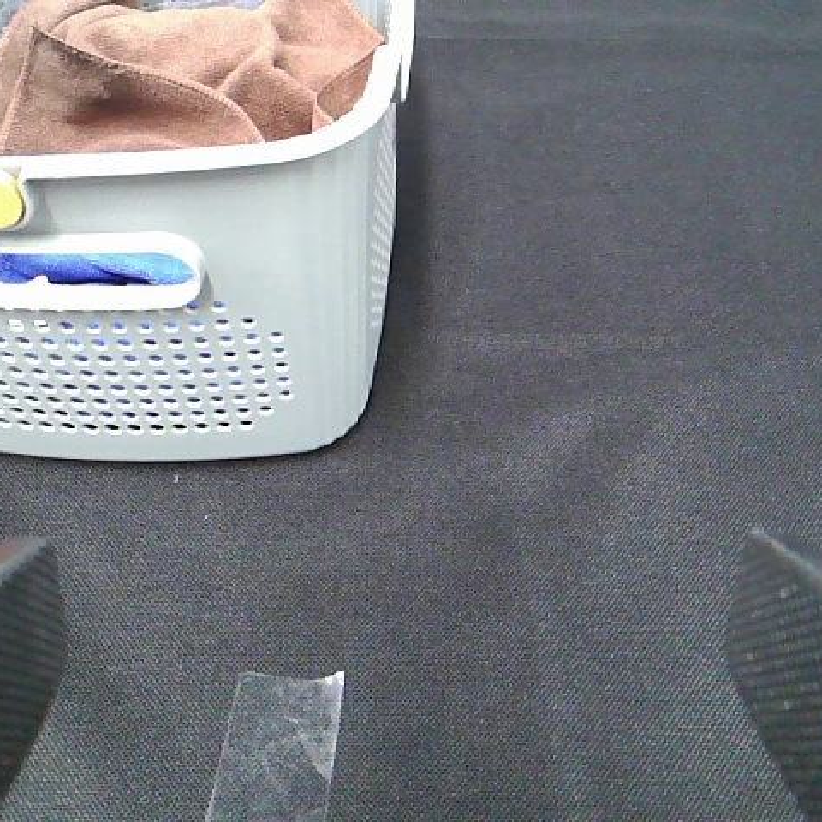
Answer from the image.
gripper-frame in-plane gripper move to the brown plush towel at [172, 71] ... Left: 12.0 cm, then up: 6.2 cm.
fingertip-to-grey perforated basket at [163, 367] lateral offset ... Left: 9.6 cm.
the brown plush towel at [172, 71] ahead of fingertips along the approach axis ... 40.6 cm.
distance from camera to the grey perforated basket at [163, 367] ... 36.0 cm.
